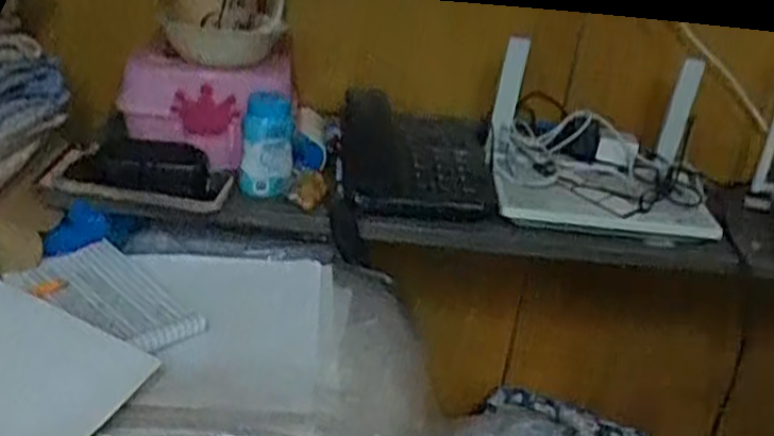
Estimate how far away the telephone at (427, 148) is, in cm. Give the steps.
Opposite edges: (340, 172), (490, 172)
Actual size across the view ≈ 16.2 cm
Apparent size = 490 − 340 = 150 px
Focal length ≈ 800 px
Depth = focal length × actual size ÷ apparent size = 800 × 16.2 ÷ 150 = 86.4 cm
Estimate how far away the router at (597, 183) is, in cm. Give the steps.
Opposite edges: (494, 186), (700, 188)
Actual size across the view ≈ 21.5 cm
Apparent size = √((700 − 494)² + (188 − 186)²) = 206 px
Depth = focal length × actual size ÷ apparent size = 800 × 21.5 ÷ 206 = 83.5 cm
